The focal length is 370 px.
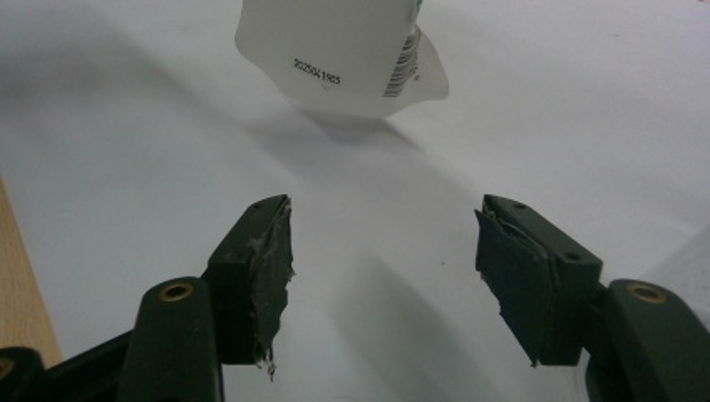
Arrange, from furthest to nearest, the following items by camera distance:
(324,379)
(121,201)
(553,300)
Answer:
1. (121,201)
2. (324,379)
3. (553,300)

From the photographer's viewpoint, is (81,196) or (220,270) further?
(81,196)

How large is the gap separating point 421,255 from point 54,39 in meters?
0.28

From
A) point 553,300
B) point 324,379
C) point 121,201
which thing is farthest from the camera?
point 121,201

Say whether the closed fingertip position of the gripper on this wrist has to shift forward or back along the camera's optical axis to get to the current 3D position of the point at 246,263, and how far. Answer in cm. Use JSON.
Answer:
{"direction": "back", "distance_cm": 4.4}

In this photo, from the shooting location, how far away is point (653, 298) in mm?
61

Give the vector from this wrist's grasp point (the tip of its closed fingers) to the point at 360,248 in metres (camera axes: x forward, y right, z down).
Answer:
(0.033, -0.006, 0.013)

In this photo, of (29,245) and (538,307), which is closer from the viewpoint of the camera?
(538,307)

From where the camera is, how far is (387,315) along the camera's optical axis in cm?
12.8

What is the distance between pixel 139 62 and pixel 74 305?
0.17 m

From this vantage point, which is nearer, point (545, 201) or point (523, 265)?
point (523, 265)

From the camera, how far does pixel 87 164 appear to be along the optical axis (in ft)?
0.56

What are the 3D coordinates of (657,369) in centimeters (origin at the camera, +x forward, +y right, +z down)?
(4.8, 4.0, 2.2)

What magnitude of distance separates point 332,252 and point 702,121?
22.3cm

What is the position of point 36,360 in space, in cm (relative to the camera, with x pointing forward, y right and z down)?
(5.5, -4.8, 2.4)

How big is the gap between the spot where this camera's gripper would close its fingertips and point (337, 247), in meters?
0.04

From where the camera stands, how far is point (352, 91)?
6.40 inches

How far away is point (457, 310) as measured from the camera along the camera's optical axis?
5.10 inches

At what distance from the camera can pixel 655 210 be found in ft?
0.53

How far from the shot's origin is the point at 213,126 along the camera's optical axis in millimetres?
191

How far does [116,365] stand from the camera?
0.06 m

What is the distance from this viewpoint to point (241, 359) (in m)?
0.07

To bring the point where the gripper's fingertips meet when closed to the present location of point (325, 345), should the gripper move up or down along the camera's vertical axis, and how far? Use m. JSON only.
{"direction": "down", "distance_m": 0.042}

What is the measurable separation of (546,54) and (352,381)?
9.72 inches

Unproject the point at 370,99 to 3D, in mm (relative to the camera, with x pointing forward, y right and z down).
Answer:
(164, 7, -45)

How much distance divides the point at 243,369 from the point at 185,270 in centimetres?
4.5

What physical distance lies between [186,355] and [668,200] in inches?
8.04
